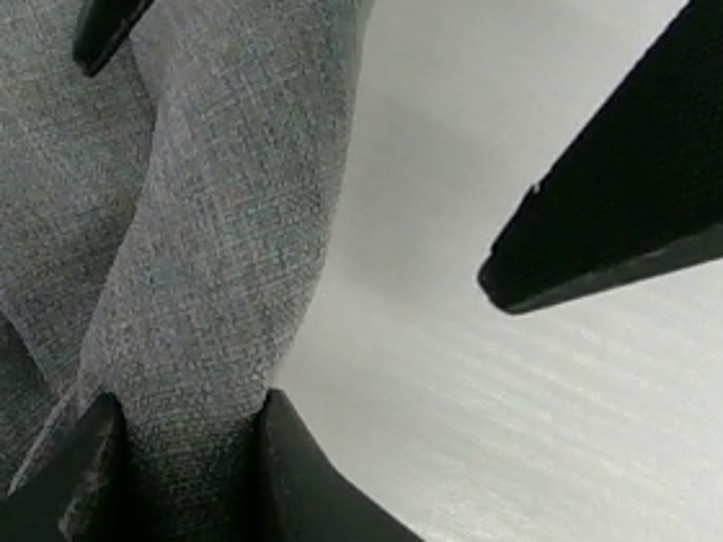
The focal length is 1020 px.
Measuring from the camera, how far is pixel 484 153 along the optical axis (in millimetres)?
202

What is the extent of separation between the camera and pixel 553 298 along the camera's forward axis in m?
0.148

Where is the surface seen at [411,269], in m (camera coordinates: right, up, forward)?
(0.008, 0.000, 0.187)

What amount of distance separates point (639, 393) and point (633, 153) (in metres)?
0.064

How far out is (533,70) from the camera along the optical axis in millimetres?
213

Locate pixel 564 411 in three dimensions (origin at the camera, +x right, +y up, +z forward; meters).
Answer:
(0.035, -0.025, 0.186)

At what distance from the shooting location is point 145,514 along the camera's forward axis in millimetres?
129

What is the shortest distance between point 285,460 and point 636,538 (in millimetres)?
90

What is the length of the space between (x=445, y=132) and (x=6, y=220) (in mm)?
87

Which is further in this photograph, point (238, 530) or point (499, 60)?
point (499, 60)

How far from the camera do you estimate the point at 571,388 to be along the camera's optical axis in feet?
0.619

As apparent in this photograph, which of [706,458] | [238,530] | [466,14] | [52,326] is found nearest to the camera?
[238,530]

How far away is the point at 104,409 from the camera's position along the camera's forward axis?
13.5 centimetres

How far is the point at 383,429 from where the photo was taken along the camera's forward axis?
0.568 feet

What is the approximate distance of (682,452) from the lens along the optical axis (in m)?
0.192

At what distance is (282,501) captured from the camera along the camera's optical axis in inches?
4.05

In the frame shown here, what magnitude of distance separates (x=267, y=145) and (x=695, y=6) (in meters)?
0.061

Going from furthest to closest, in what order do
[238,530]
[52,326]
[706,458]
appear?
[706,458] > [52,326] > [238,530]

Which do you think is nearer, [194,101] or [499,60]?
[194,101]

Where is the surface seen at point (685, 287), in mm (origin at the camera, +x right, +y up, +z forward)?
(61, -3, 206)

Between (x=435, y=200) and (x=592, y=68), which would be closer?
(x=435, y=200)

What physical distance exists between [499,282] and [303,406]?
4.0 cm
